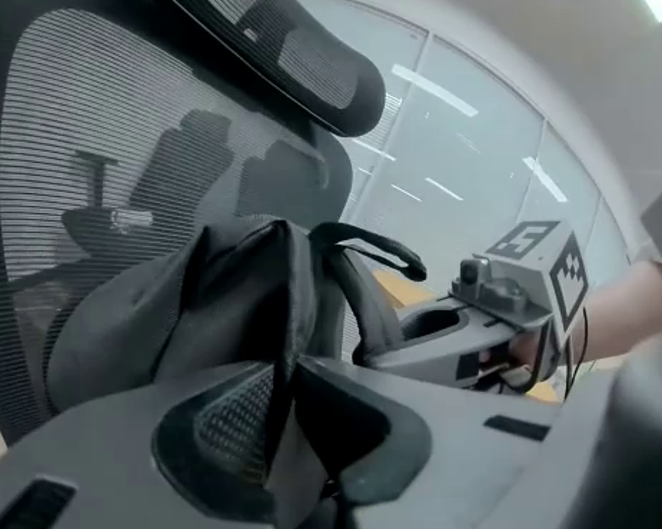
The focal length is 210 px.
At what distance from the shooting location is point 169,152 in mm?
156

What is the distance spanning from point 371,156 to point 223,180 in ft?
3.93

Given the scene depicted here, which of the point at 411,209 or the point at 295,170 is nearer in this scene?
the point at 295,170

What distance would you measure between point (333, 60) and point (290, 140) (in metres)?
0.13

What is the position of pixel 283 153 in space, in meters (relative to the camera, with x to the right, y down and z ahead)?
(-0.060, -0.151, 0.266)

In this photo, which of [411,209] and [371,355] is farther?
[411,209]

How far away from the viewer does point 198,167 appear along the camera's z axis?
0.602 ft

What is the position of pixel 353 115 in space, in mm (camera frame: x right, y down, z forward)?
(41, -215, 278)

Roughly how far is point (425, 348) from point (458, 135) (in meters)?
1.58

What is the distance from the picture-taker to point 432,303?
203mm

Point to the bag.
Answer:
[159,313]

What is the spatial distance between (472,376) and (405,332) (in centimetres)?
6.4

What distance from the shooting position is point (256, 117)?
222 mm

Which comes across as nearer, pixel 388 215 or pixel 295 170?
pixel 295 170

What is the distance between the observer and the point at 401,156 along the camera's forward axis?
1.22m

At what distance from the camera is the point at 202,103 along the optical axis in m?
0.17

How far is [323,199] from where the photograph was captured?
0.35m

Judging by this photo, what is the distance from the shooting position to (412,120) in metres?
1.17
